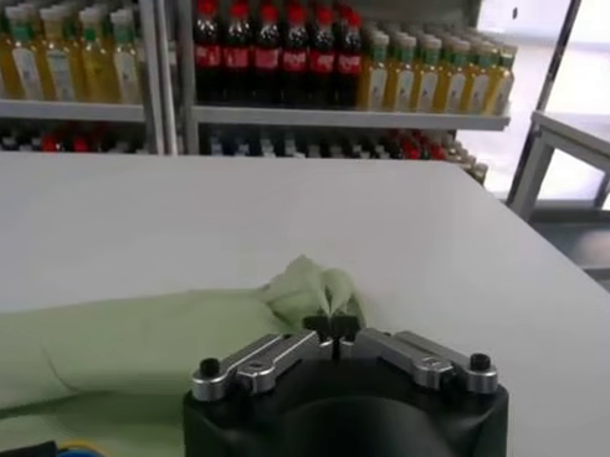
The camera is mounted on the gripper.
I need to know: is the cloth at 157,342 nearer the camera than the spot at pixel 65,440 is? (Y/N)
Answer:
N
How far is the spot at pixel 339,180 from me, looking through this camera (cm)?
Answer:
52.5
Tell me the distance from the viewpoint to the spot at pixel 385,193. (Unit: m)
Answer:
0.501
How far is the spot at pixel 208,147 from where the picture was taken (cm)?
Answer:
126.0
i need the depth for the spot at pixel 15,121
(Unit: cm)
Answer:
122.3
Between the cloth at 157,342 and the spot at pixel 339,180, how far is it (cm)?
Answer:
32.4
